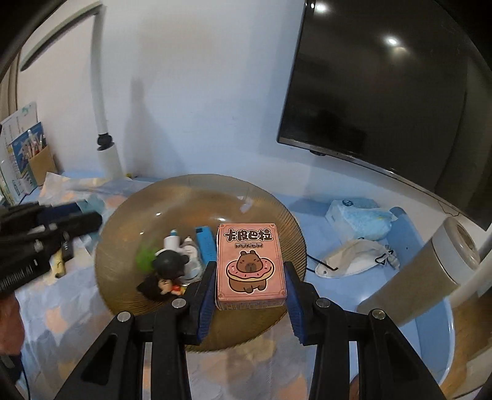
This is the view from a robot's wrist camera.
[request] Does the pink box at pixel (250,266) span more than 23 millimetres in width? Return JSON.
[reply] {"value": true}
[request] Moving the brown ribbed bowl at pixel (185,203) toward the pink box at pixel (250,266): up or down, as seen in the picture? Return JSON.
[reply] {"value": "down"}
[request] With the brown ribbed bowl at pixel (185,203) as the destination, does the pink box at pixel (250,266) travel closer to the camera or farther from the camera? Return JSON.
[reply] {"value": "farther"}
